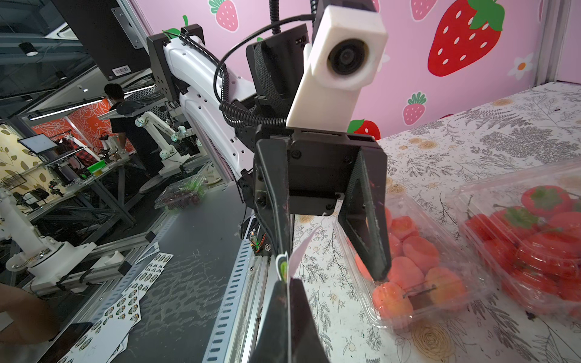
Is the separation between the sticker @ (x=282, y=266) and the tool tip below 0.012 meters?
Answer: no
